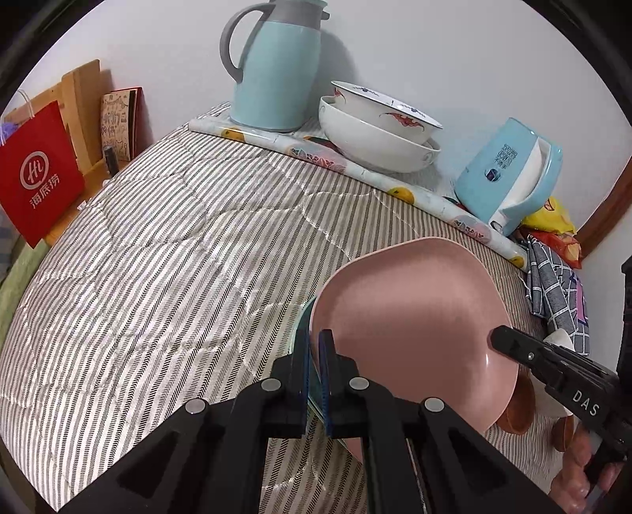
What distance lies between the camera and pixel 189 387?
5.41 inches

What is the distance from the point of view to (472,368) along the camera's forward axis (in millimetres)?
144

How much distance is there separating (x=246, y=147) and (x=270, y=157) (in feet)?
0.135

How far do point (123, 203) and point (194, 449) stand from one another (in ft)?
0.868

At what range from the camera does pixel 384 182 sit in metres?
0.291

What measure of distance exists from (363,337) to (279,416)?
0.094 meters

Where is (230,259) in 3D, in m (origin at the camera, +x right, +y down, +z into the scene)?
(-0.069, -0.013, 0.199)

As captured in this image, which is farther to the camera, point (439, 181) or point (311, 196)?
point (439, 181)

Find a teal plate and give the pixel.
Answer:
[302,320]

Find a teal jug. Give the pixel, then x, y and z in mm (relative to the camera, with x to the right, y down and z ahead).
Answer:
(276, 67), at (-49, -287, 242)

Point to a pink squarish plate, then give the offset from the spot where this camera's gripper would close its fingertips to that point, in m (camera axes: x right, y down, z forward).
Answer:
[410,316], offset (0.069, -0.006, 0.028)

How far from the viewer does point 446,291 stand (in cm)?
16.0

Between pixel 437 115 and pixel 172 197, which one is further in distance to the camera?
pixel 437 115

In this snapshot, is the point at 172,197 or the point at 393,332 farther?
the point at 172,197

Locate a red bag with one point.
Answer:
[35,174]

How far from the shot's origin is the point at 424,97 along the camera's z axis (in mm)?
322

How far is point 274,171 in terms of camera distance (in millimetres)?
277

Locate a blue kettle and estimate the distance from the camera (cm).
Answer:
(509,174), 25.8 cm

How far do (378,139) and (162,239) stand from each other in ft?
0.842

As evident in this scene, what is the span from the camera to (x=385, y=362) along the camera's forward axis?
0.150 meters

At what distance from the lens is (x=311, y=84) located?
0.296 meters

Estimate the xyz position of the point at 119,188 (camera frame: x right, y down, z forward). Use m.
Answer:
(-0.232, -0.104, 0.210)
